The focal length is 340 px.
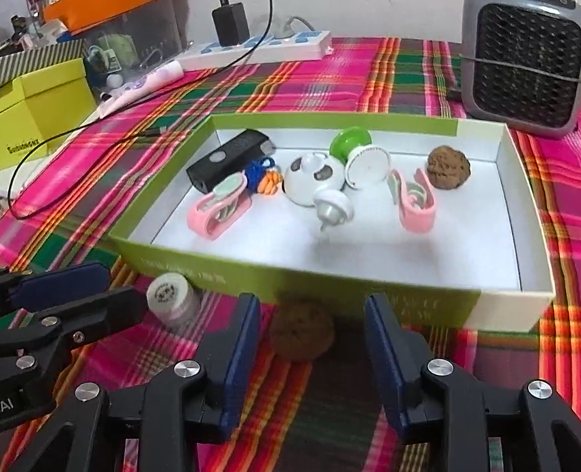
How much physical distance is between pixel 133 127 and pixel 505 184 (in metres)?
0.404

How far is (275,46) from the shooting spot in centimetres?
43.3

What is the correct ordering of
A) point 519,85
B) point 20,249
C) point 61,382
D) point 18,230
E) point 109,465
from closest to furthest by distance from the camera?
point 109,465 → point 61,382 → point 519,85 → point 20,249 → point 18,230

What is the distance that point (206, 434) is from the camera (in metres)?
0.069

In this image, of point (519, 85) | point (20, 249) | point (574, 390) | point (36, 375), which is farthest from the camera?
point (20, 249)

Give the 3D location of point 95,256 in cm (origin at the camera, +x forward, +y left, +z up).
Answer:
(23.6, 15.3, -1.8)

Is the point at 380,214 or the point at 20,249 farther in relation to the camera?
the point at 20,249

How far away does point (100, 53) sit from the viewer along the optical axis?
518 mm

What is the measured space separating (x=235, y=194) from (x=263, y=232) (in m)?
0.031

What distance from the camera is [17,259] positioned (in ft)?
0.836

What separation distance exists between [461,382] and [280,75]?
418 millimetres

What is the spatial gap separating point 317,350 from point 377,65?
376 mm

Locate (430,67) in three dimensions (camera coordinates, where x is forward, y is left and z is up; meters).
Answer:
(0.369, -0.176, 0.212)

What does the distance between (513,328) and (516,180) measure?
9.6cm

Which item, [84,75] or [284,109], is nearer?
[284,109]

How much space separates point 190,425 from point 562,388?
0.163 metres

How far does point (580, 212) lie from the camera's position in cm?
17.8

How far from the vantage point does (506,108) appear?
9.14 inches

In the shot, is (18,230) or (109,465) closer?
(109,465)

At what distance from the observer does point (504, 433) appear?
0.063 m

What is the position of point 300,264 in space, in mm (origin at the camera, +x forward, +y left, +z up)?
(197, -6, -16)

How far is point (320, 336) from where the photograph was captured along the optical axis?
0.147m

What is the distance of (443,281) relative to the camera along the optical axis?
0.560 feet
